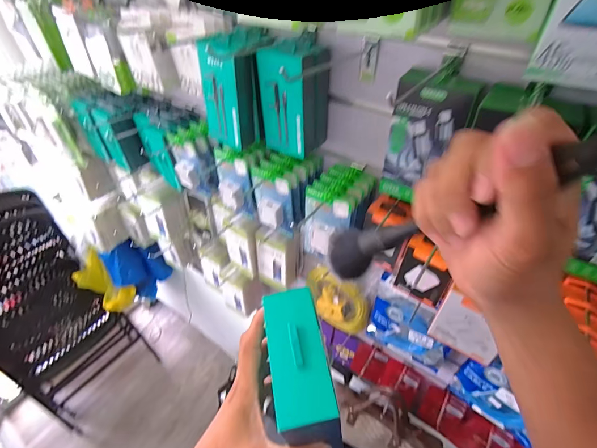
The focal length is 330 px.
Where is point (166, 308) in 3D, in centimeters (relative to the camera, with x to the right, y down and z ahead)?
(-88.4, 56.7, 220.4)

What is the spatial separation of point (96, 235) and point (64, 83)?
20.99 inches

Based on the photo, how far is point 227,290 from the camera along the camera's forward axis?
0.978 m

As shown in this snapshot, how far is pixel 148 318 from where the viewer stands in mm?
2124

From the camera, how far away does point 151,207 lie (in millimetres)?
897

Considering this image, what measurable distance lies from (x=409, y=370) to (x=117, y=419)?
1591mm

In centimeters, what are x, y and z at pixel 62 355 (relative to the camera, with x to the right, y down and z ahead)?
(-114.2, 63.4, 159.0)

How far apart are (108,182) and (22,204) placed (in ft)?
1.876

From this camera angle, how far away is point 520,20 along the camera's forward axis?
0.294 metres

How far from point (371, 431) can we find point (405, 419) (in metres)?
0.122

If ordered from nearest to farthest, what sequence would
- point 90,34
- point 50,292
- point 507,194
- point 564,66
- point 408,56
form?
point 507,194 < point 564,66 < point 408,56 < point 90,34 < point 50,292

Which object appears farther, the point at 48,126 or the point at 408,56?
the point at 48,126

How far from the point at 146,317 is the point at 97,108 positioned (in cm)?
168.4

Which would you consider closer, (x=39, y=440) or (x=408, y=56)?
(x=408, y=56)

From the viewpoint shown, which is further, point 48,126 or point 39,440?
point 39,440

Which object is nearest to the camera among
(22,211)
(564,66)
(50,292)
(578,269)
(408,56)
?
(564,66)

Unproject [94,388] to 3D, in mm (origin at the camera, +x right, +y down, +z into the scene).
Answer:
(-1055, 848, 1702)

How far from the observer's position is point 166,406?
169.8cm

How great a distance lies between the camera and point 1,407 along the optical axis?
65.24 inches

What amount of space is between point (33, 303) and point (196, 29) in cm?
149.2

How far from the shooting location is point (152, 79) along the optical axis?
0.590m

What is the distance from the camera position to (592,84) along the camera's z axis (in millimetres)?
225

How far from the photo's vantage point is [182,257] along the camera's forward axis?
1115 mm
